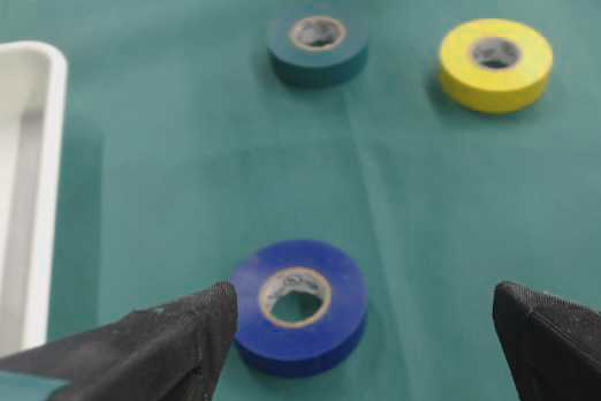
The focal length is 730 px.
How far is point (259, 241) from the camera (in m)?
0.43
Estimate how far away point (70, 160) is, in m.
0.47
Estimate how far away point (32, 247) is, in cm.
37.4
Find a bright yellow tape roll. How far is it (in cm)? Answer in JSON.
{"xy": [495, 60], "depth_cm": 50.2}
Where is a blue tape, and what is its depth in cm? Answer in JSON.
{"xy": [303, 348], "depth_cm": 36.2}
